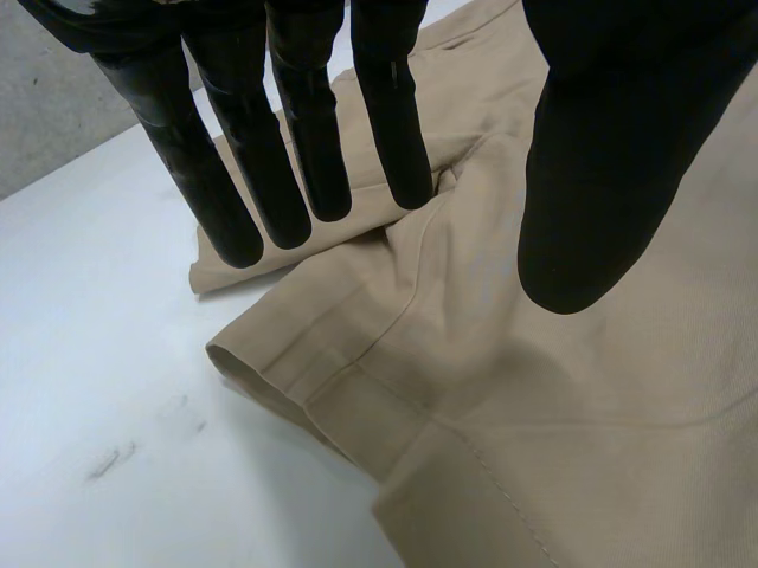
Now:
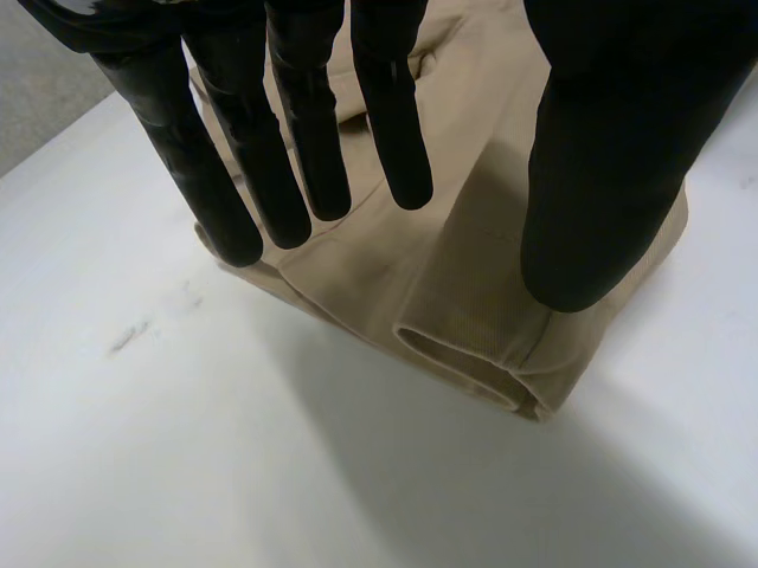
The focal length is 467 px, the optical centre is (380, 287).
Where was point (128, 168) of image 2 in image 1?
[106, 245]
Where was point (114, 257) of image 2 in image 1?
[90, 353]
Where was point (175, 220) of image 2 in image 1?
[166, 316]
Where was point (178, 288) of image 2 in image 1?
[173, 403]
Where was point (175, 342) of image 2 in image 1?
[173, 475]
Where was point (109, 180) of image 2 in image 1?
[82, 255]
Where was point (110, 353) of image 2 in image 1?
[88, 481]
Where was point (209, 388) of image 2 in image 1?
[219, 542]
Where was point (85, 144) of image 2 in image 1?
[52, 208]
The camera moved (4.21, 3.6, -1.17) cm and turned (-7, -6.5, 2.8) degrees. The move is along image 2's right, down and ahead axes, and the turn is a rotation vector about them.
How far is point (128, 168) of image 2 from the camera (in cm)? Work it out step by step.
Match in image 1: (106, 245)
Lens distortion: small
With the camera's turn undone = (106, 245) rotated by (7, 6.5, -2.8) degrees = (166, 202)
Shift in x = 166 - 128 = 38 px
Pixels from centre = 166 - 380 = -214 px
Depth = (focal length * move right - pixels from centre * move ahead) / shift = (467 * 4.21 - (-214) * (-1.17)) / 38 = (1966.07 - 250.38) / 38 = 1715.69 / 38 = 45.1 cm
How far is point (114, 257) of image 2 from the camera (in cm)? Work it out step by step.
Match in image 1: (90, 353)
Lens distortion: small
With the camera's turn undone = (90, 353) rotated by (7, 6.5, -2.8) degrees = (163, 305)
Shift in x = 163 - 114 = 49 px
Pixels from centre = 163 - 380 = -217 px
Depth = (focal length * move right - pixels from centre * move ahead) / shift = (467 * 4.21 - (-217) * (-1.17)) / 49 = (1966.07 - 253.89) / 49 = 1712.18 / 49 = 34.9 cm
